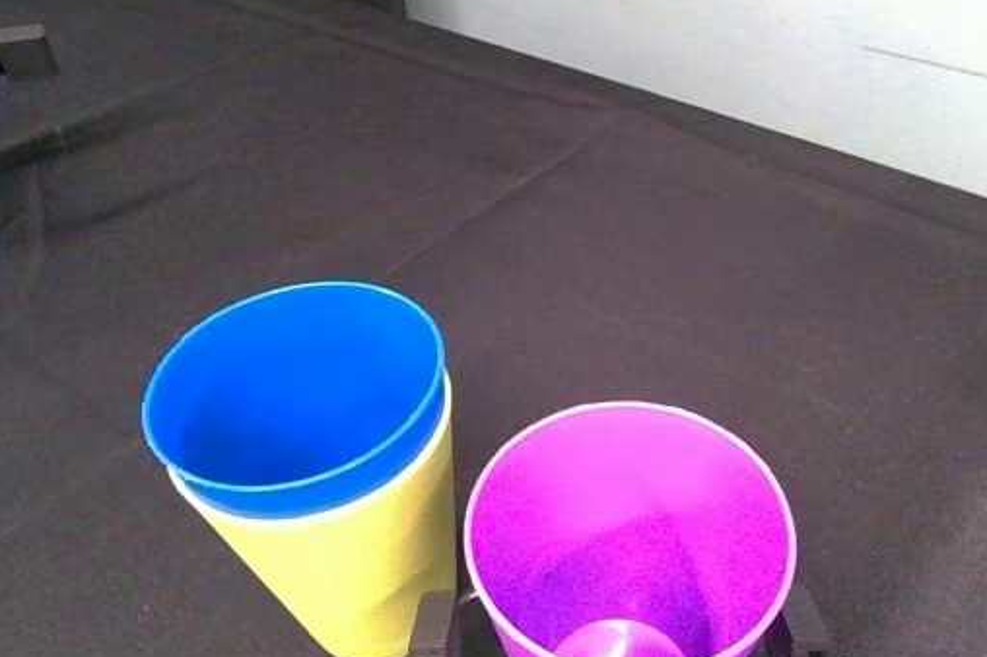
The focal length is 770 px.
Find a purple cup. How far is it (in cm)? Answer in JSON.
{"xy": [628, 531], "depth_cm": 19.0}
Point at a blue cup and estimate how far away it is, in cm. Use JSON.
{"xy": [306, 393], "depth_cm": 19.9}
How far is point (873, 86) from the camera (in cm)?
64.7
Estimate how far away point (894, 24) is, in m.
0.608
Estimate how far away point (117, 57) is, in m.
0.537
